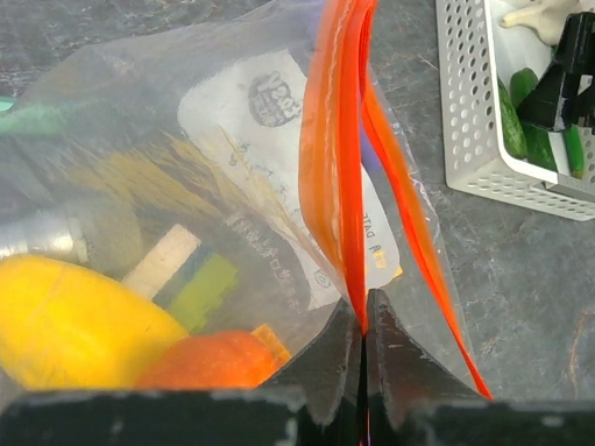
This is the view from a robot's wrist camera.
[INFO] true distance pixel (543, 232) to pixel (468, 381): 18.8 centimeters
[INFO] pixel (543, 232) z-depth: 49.1 centimeters
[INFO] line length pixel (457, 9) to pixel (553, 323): 32.2 centimeters
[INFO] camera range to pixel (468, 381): 40.4 centimeters
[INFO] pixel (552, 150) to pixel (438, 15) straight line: 18.4 centimeters
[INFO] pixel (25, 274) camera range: 25.2 centimeters
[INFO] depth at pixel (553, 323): 45.9 centimeters
